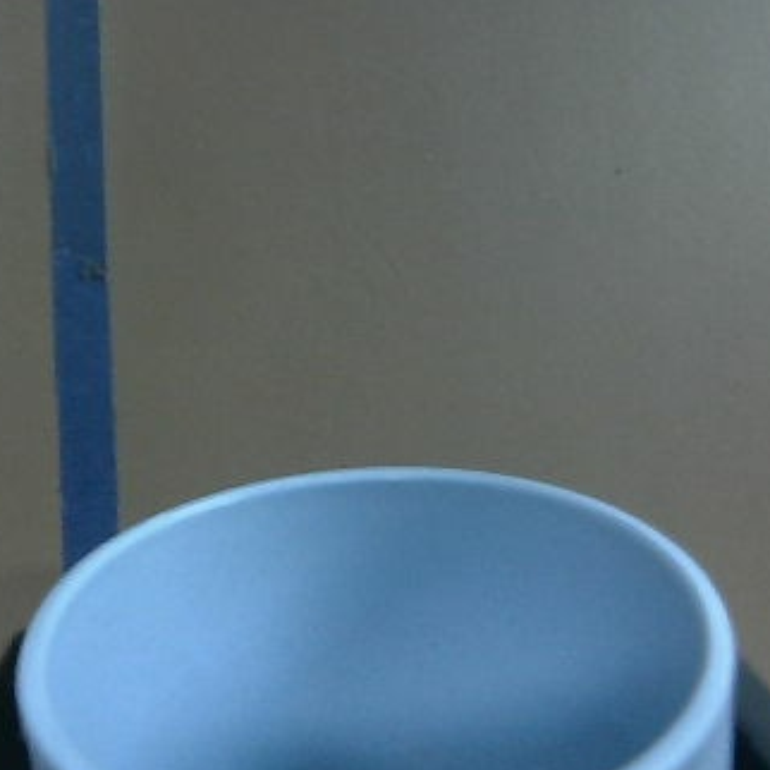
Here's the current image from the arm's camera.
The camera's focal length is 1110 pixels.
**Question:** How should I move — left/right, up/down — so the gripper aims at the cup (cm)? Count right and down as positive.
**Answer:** 0.5, -0.2

